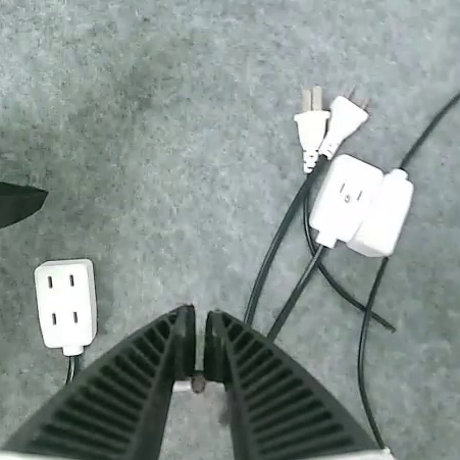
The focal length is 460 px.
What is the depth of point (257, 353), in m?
0.109
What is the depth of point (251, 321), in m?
0.302
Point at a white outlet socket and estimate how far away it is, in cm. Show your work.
Position in the image: (66, 302)
Endpoints: (63, 260), (70, 355)
Span in the image = √((70 - 63)² + (355 - 260)²) = 95 px
Real span ≈ 6.0 cm
Distance from the camera = focal length × real span / span in the image = 460 × 6.0 / 95 = 29.1 cm
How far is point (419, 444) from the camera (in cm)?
31.5
